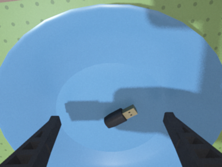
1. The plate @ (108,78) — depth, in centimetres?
12 cm
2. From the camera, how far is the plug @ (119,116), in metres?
0.13 m
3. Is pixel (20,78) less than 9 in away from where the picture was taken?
yes
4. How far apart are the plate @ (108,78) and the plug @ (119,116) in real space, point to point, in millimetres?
36 mm
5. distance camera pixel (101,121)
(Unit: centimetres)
15 cm
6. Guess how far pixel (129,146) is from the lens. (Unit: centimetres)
16 cm
